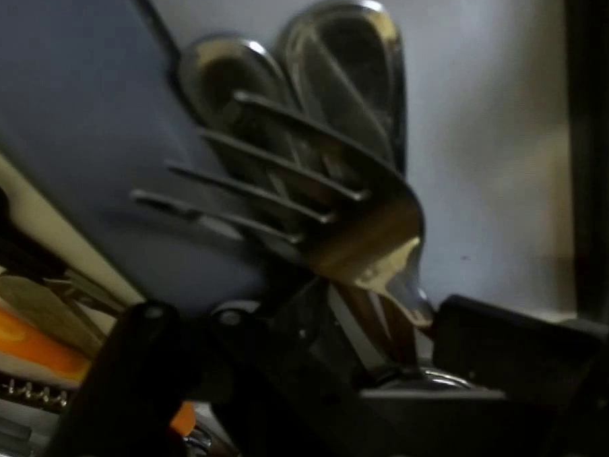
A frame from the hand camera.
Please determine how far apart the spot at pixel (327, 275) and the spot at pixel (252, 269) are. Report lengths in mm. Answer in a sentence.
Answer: The segment joining the spot at pixel (327, 275) and the spot at pixel (252, 269) has a length of 21 millimetres.
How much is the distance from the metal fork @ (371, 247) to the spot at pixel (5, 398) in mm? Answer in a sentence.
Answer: Taking depth into account, the metal fork @ (371, 247) and the spot at pixel (5, 398) are 240 millimetres apart.
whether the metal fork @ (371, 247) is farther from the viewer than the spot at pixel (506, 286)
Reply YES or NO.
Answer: NO
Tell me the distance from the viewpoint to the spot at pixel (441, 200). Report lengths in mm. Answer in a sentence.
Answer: In this image, the depth of the spot at pixel (441, 200) is roughly 144 millimetres.
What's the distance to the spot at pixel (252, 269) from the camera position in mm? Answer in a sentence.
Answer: From where the picture was taken, the spot at pixel (252, 269) is about 139 millimetres away.
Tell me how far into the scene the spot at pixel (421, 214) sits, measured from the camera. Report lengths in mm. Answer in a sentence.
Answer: Seen from the camera, the spot at pixel (421, 214) lies at a depth of 121 millimetres.
